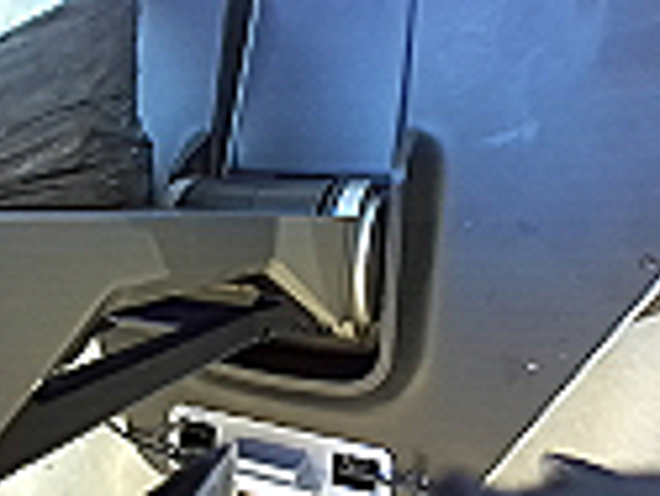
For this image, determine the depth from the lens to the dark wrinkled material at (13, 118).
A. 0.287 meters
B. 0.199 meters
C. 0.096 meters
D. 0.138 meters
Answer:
B. 0.199 meters
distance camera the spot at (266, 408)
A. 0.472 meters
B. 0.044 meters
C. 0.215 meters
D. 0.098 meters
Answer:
A. 0.472 meters
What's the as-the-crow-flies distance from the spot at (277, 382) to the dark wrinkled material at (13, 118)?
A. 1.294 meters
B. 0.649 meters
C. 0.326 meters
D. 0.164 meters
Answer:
C. 0.326 meters
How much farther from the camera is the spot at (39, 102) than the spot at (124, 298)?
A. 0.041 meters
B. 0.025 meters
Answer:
A. 0.041 meters
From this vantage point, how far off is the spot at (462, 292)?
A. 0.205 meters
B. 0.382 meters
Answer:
B. 0.382 meters
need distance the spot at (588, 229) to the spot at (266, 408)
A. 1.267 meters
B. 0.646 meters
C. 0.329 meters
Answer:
C. 0.329 meters
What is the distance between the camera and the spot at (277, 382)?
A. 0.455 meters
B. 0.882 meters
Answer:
A. 0.455 meters
